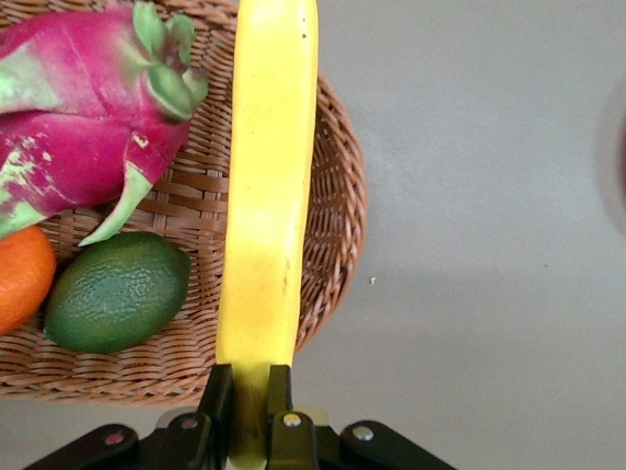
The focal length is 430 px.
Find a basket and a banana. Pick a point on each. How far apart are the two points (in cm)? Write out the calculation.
Basket: pixel (162, 373), depth ≈ 25.7 cm
Banana: pixel (274, 88), depth ≈ 13.9 cm
Gap in the image plane ≈ 15.0 cm
Depth gap = 25.7 − 13.9 = 11.8 cm
Total distance = √(gap in the image plane² + depth gap²) = √(15.0² + 11.8²) = 19.1 cm
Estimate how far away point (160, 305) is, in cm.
24.0
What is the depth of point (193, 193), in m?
0.295
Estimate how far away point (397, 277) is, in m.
0.357
